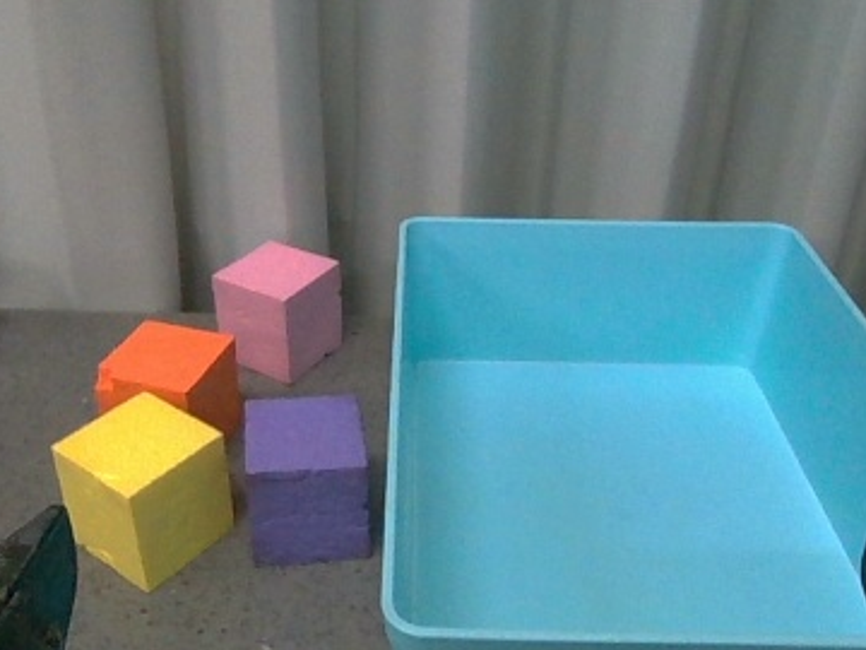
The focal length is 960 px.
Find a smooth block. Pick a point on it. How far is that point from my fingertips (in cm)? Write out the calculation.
Where the fingertips would meet: pixel (447, 533), depth ≈ 10.0 cm
Smooth block: pixel (277, 294), depth ≈ 59.1 cm
Ahead = object depth − fingertip depth = 59.1 − 10.0 = 49.1 cm
Right of the fingertips ≈ -6.6 cm
Down from the fingertips ≈ -3.7 cm
Straight-line distance = √(ahead² + right² + down²) = √(49.1² + (-6.6)² + (-3.7)²) = 49.7 cm
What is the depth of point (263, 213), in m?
0.664
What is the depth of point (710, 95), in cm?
64.0
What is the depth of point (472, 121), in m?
0.639
